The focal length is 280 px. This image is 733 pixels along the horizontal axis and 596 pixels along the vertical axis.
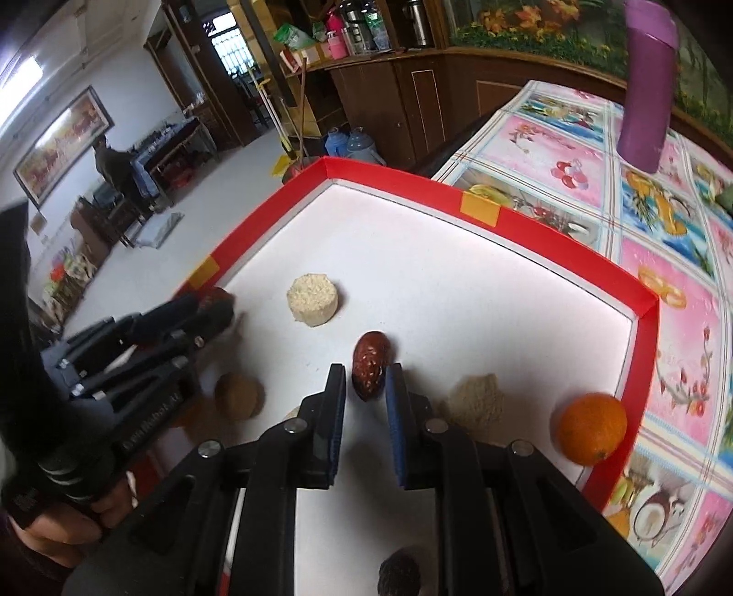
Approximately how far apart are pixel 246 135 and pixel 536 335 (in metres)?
3.668

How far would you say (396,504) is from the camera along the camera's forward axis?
0.096 meters

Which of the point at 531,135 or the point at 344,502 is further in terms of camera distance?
the point at 531,135

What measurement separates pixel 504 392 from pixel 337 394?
0.244ft

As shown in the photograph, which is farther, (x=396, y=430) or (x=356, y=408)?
(x=356, y=408)

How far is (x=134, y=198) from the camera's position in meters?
2.173

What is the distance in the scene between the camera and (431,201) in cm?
16.7

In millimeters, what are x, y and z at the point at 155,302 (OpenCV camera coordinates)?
(-1428, -1, 1553)

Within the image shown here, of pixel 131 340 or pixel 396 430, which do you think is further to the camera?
pixel 131 340

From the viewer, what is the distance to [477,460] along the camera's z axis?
2.41 inches

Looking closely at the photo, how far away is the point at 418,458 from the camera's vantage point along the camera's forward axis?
0.069m

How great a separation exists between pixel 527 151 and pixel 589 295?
168 mm

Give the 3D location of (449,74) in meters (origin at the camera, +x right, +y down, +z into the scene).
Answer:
(0.376, -0.992, 0.890)

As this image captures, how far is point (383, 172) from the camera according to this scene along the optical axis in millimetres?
177

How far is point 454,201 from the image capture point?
15.6 cm

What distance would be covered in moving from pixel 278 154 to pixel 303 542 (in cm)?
269.2

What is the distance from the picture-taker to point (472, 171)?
0.656 ft
